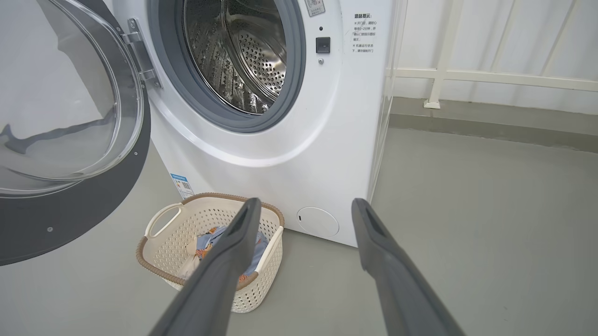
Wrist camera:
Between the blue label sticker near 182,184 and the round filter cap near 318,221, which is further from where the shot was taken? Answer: The blue label sticker.
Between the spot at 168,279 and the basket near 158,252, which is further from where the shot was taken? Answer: The basket near 158,252.
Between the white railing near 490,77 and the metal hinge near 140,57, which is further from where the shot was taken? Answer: The white railing.
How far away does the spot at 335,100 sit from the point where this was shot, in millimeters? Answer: 361 millimeters.
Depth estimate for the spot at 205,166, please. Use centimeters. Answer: 59.5 centimeters.
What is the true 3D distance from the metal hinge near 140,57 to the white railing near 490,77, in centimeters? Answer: 118.2 centimeters.
